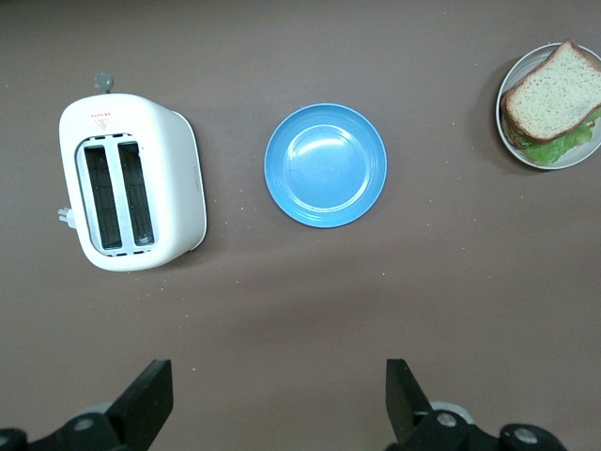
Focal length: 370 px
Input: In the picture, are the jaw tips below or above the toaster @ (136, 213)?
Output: below
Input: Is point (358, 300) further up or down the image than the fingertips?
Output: up
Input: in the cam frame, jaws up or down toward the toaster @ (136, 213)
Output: up
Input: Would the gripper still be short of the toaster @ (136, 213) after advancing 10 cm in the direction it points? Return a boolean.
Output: true
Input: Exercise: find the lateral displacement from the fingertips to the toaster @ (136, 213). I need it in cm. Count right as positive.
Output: -20.9
